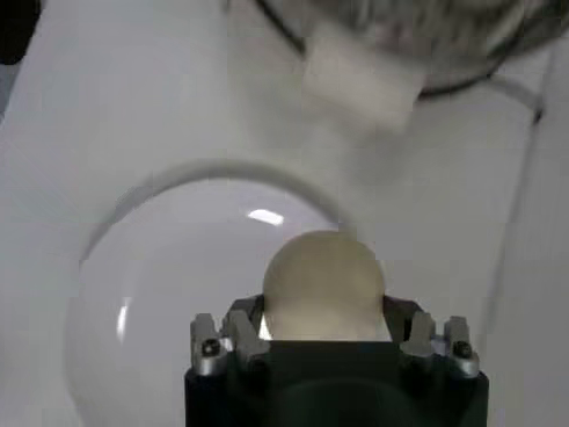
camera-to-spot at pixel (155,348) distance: 0.422 m.
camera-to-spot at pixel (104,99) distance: 0.416 m.
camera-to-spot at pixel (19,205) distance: 0.398 m.
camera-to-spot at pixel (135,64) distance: 0.422 m.
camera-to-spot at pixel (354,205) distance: 0.474 m.
